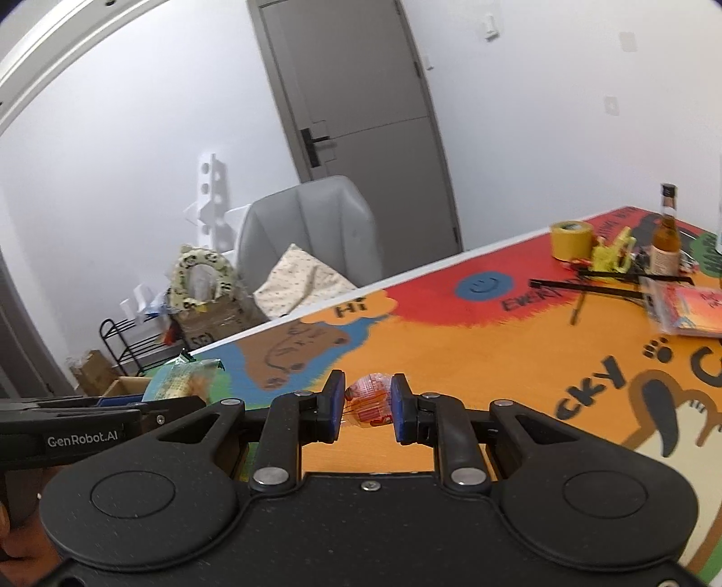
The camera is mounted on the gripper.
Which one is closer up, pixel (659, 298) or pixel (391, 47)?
Pixel (659, 298)
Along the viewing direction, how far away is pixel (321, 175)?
1.84 meters
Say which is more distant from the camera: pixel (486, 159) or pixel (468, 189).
Pixel (468, 189)
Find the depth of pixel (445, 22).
1.17 meters
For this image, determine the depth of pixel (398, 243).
2.09 meters
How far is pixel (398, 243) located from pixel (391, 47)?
1.24 meters
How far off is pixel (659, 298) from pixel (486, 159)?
1.32 meters
